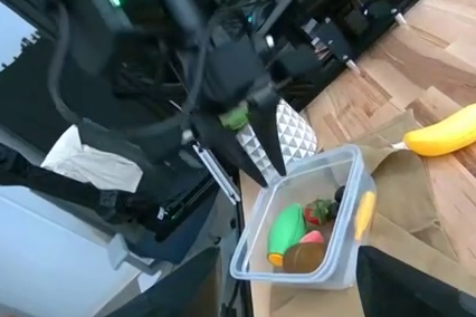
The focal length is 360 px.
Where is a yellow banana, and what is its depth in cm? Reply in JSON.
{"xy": [450, 127], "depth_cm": 37.9}
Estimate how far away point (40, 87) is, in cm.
269.7
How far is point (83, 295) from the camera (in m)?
3.155
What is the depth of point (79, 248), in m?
2.873
